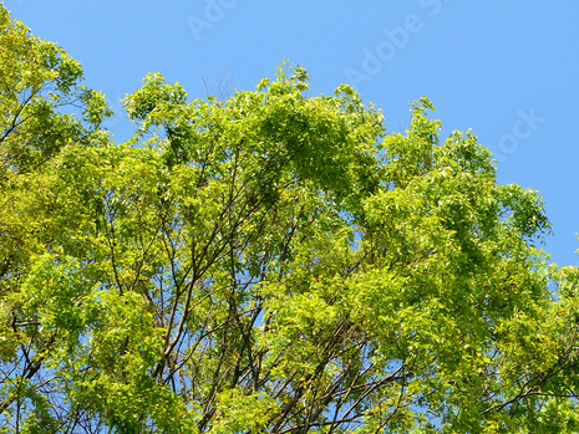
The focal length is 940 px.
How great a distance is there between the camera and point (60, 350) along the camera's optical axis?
8941mm

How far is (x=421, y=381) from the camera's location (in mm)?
10188

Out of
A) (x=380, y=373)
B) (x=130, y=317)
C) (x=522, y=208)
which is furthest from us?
(x=522, y=208)

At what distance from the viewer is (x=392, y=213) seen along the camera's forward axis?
35.8 feet

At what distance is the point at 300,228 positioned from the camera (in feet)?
37.9

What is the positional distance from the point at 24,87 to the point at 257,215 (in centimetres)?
407

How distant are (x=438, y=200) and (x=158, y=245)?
11.0 feet

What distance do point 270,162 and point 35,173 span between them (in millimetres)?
3080

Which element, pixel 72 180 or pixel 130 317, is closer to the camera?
pixel 130 317

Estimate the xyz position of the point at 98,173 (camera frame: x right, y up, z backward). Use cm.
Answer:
(-225, 52, -1128)

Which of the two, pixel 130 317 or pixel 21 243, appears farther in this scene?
pixel 21 243

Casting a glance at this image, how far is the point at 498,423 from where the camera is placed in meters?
11.0

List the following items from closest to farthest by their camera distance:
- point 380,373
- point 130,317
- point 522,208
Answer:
point 130,317 < point 380,373 < point 522,208

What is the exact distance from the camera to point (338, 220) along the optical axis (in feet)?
38.0

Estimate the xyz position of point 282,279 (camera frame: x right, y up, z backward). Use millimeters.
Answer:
(-86, -758, -11461)

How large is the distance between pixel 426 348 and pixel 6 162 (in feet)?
20.6

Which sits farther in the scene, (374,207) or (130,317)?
(374,207)

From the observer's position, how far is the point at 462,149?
1276cm

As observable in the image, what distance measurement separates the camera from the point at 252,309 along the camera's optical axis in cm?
1178

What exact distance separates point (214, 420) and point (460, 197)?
3.93 metres

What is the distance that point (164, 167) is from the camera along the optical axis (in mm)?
11194

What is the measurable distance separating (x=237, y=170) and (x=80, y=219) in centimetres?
199

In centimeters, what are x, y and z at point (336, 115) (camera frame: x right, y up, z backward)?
(55, 117, -1081)
